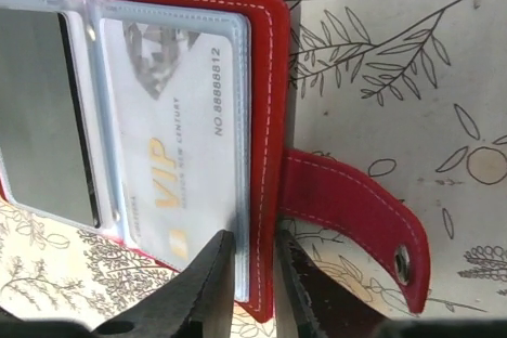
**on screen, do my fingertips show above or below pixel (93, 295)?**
above

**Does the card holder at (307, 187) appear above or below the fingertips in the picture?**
above

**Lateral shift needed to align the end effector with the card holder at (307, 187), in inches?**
0.6 right

